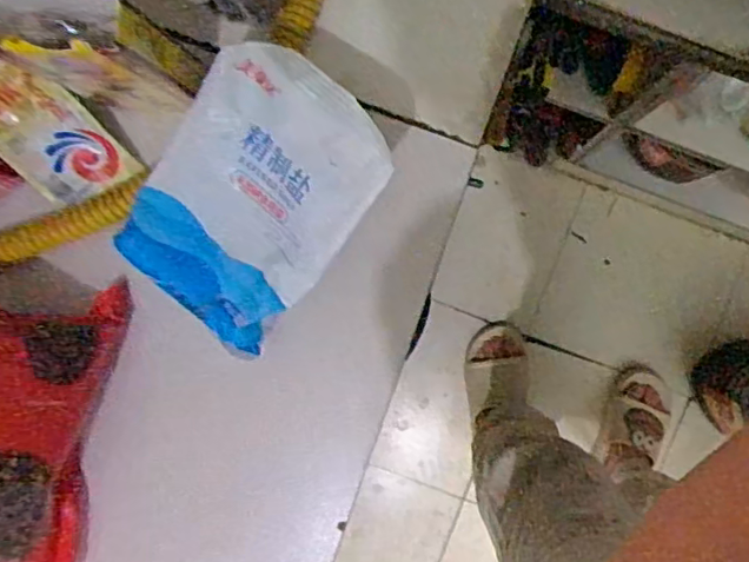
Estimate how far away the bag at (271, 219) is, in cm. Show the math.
Edge pixels: (332, 79), (176, 302)
Actual size ≈ 14.7 cm
Size in the image = sqrt((332 - 176)^2 + (302 - 79)^2) = 272 px
Focal length ≈ 680 px
Distance = focal length * actual size / size in the image = 680 * 14.7 / 272 = 36.8 cm
